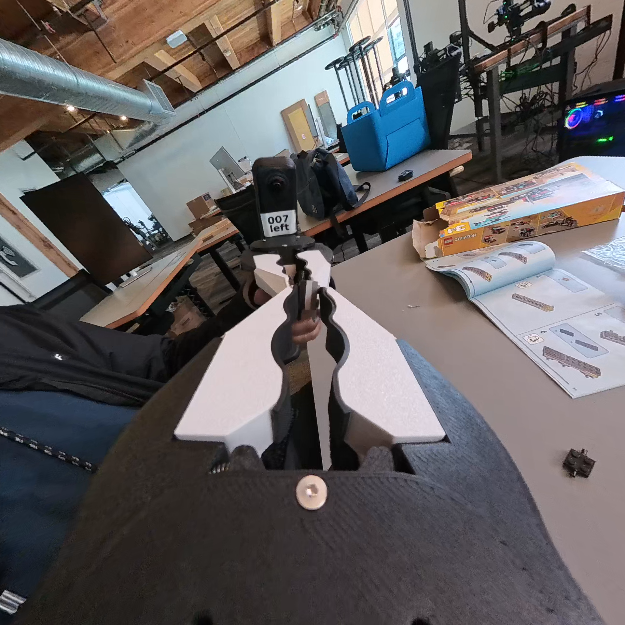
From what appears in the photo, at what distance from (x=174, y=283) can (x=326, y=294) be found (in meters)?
1.940

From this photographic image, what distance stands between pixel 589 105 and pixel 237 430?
2.959 m

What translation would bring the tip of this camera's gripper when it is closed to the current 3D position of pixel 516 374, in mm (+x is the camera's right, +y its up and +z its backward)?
(241, -88, -155)

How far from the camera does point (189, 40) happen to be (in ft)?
14.406

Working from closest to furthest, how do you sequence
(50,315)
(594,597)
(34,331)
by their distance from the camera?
(594,597)
(34,331)
(50,315)

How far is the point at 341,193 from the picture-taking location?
104.4cm

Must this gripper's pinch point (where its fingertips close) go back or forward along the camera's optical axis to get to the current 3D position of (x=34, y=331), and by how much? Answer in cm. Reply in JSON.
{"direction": "forward", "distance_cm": 18.0}

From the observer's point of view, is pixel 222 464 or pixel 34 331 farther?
pixel 34 331

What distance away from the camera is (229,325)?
41.2 cm

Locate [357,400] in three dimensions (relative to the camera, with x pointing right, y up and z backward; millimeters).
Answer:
(13, -25, -73)

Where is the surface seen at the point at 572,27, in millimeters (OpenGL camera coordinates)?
(1922, 2108, -1941)

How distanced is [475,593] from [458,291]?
1.576 feet

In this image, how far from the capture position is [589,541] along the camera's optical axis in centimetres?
19.4

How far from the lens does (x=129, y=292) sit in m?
1.783

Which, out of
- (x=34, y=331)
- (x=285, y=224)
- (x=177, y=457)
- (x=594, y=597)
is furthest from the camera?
(x=34, y=331)

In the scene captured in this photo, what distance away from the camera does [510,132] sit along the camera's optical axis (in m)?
2.258

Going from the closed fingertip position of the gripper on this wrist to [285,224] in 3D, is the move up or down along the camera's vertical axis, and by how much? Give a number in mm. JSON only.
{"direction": "up", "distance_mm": 88}

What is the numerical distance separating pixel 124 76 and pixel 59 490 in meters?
6.323

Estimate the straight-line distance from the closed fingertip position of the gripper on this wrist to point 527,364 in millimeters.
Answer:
311

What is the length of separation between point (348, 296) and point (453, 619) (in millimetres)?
559

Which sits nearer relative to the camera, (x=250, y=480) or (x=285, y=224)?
(x=250, y=480)

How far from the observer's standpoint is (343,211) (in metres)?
1.141

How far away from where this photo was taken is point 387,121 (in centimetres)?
126.2

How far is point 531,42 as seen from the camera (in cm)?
192.1

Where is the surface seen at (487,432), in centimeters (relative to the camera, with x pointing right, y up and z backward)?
(4.4, -3.0, -6.7)

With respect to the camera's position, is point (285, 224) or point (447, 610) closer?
point (447, 610)

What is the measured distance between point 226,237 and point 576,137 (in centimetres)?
295.6
